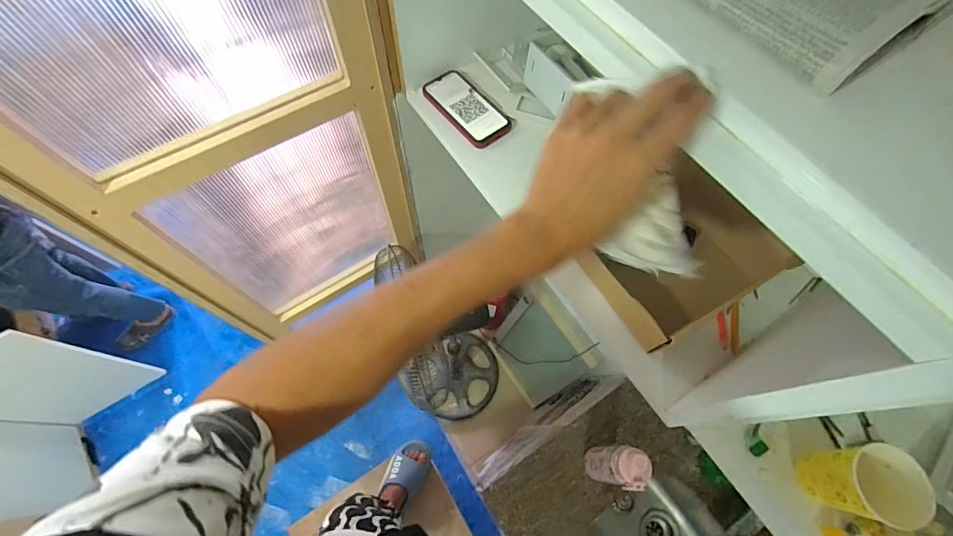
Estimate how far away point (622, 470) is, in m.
0.906
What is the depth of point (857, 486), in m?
0.382
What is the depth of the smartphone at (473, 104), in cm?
71.7
